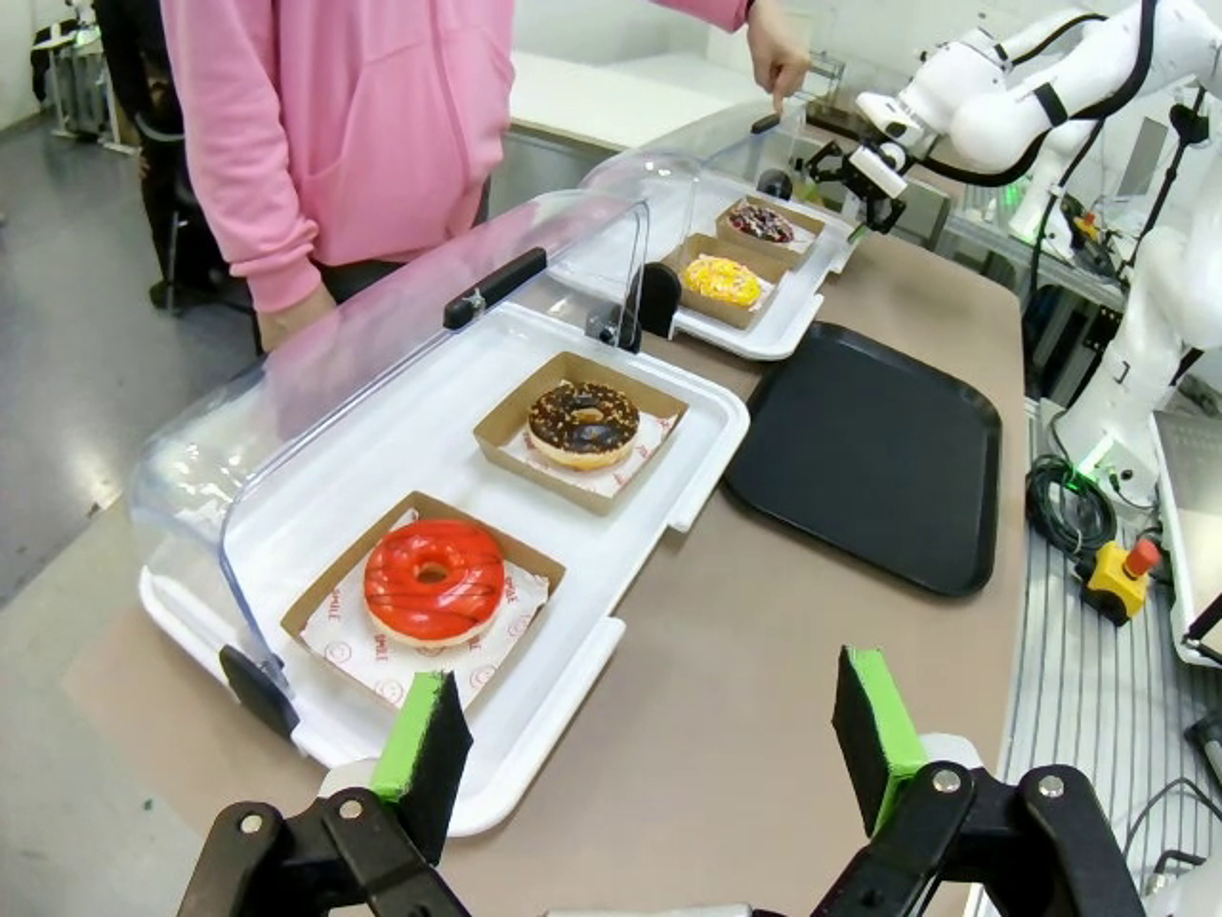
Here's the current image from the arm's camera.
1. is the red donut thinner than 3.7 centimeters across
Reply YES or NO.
NO
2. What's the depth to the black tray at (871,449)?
63.4 centimeters
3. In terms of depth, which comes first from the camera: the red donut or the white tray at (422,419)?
The red donut
